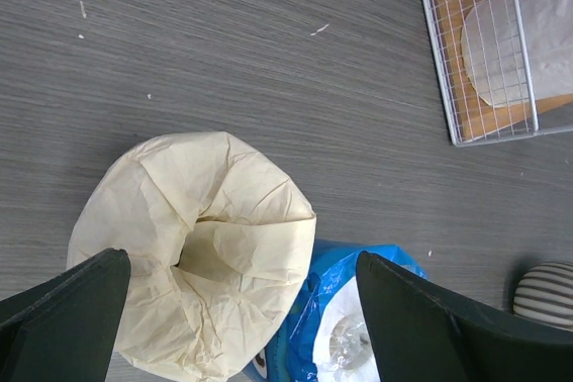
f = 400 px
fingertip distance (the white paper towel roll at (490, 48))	342 millimeters
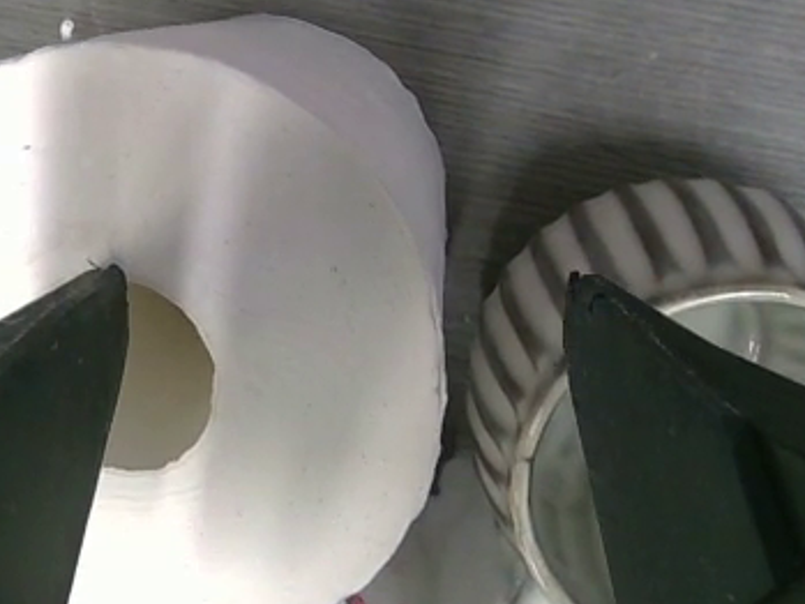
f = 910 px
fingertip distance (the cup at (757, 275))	79 millimeters
